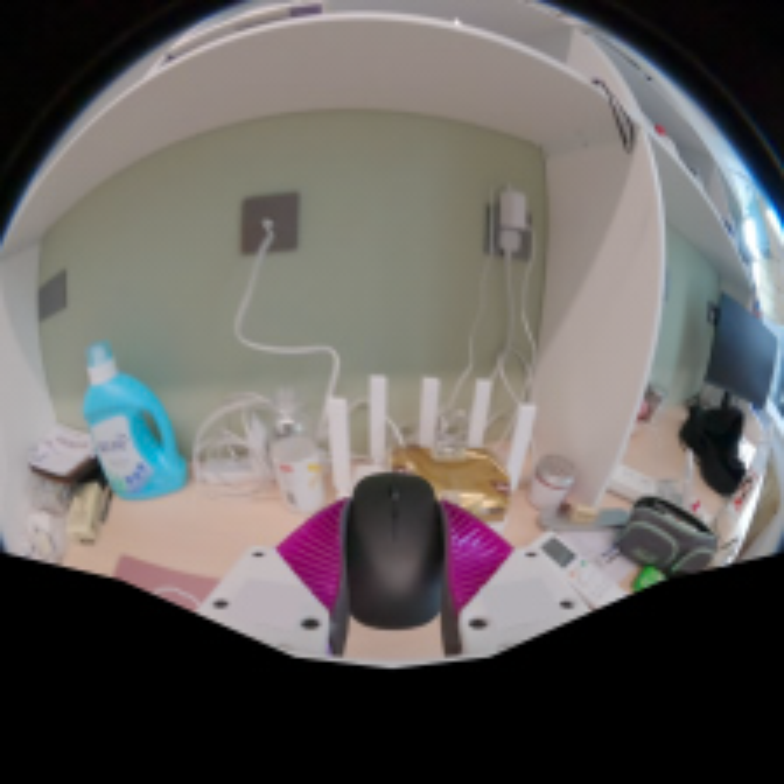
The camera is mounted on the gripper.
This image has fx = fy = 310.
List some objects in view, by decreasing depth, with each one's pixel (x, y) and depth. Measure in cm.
1. white remote control: [624, 481]; 41.5 cm
2. white jar: [554, 477]; 39.4 cm
3. white power adapter: [512, 208]; 38.8 cm
4. gold foil bag: [474, 481]; 35.8 cm
5. white remote control: [582, 575]; 27.7 cm

